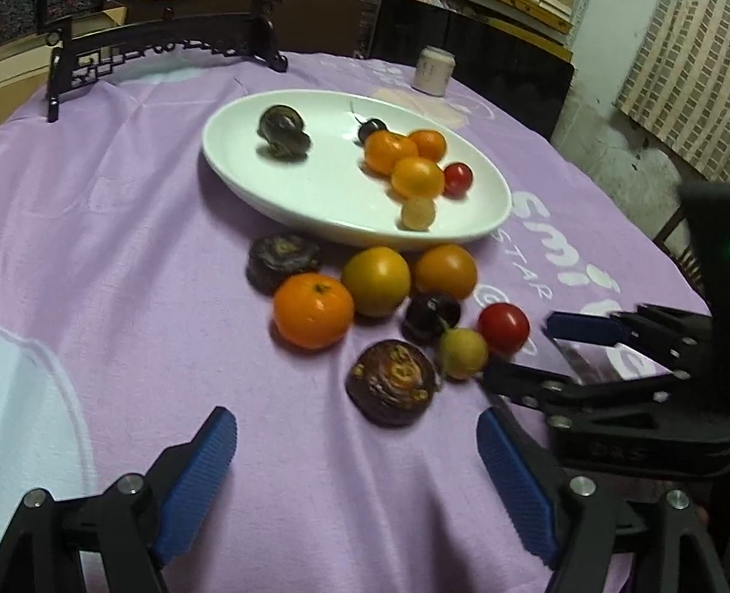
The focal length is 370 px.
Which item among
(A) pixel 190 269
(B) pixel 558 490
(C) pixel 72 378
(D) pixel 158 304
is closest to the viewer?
(B) pixel 558 490

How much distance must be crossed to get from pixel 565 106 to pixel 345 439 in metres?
1.940

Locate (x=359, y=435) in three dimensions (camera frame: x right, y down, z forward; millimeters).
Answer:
(-2, 59, 149)

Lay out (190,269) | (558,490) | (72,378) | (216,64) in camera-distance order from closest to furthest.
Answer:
(558,490) → (72,378) → (190,269) → (216,64)

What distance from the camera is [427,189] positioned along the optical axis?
0.871 ft

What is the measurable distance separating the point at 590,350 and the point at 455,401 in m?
0.131

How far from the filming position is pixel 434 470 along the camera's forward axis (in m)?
0.145

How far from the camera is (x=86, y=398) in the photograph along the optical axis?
0.119 metres

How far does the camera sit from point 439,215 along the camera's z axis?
27.9 cm

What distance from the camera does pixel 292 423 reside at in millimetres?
146

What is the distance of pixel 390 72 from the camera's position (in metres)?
0.657

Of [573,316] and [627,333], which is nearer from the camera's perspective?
[627,333]

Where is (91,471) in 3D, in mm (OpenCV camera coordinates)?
(-107, 67, 102)

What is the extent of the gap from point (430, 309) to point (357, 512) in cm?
10.4

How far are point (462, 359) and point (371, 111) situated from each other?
0.305m

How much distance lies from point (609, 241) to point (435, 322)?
0.317 metres

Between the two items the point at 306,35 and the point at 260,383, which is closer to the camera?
the point at 260,383

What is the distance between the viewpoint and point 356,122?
0.361 metres

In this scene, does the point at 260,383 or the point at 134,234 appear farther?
the point at 134,234

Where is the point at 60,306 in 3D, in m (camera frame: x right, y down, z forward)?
(-0.157, 0.003, 0.141)

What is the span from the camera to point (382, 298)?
18.2cm

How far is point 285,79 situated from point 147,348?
0.490 m

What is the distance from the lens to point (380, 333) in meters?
0.192
